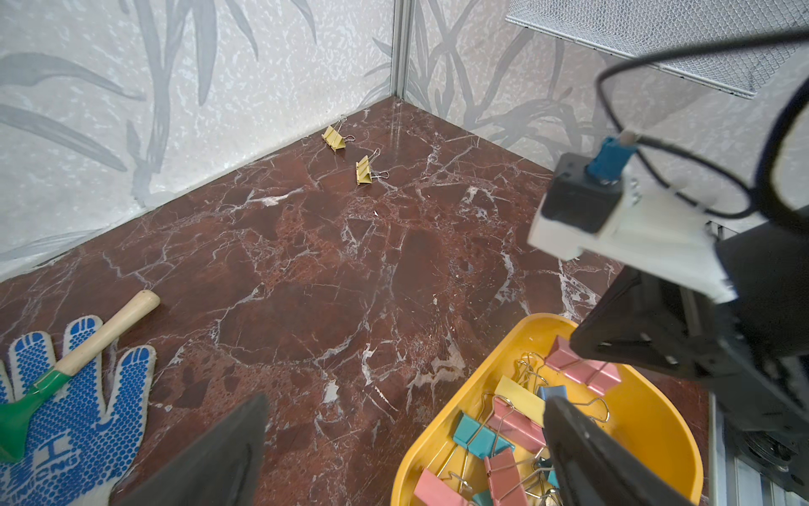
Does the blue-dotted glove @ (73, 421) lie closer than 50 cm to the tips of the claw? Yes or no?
yes

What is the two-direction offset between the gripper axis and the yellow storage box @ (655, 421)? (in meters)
It's 0.229 m to the right and 0.157 m down.

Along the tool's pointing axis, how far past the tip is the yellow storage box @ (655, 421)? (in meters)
About 0.101 m, forward only.

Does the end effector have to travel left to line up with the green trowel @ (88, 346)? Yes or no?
yes

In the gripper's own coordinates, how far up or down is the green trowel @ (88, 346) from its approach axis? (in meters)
The up/down move of the end effector in its own frame that lines it up with the green trowel @ (88, 346) is 0.113 m down.

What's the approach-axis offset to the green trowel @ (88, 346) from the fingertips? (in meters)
Still 0.144 m.

